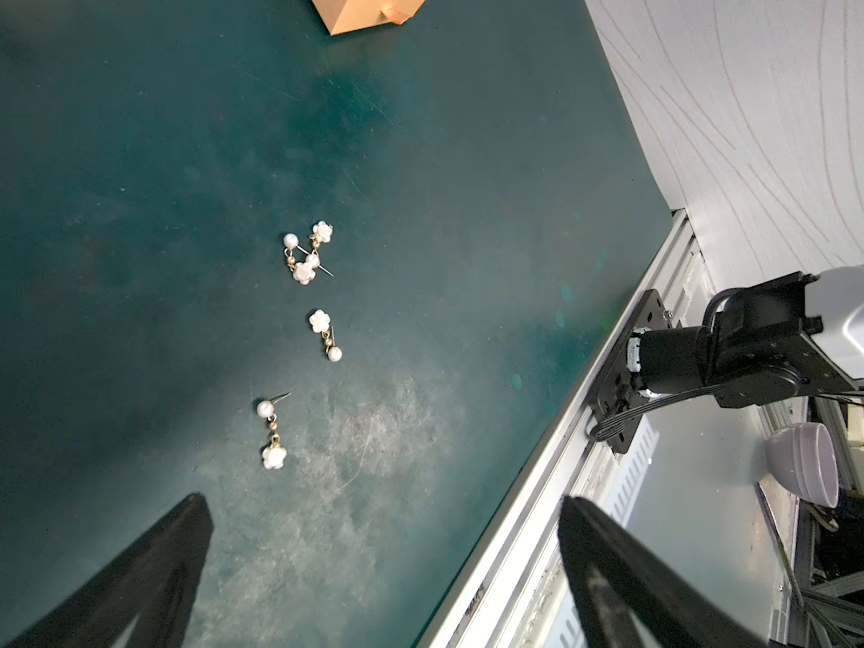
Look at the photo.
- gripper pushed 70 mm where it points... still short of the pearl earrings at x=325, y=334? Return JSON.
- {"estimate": true}
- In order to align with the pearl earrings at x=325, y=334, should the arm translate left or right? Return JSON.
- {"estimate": "left"}
